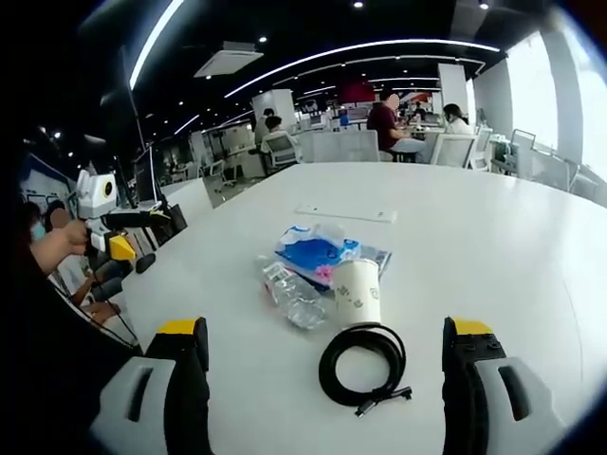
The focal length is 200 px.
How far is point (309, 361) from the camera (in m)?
0.225
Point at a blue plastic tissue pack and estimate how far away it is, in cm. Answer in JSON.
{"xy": [318, 253], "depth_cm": 35.0}
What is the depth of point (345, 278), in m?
0.253
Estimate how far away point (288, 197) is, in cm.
75.4
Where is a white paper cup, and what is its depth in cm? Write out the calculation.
Pixel: (358, 292)
Edges: (334, 293), (380, 291)
Size in pixels = √((380 - 334)² + (293 - 291)²) = 46 px
True size ≈ 6.0 cm
Distance = focal length × true size / size in pixels = 200 × 6.0 / 46 = 26.1 cm
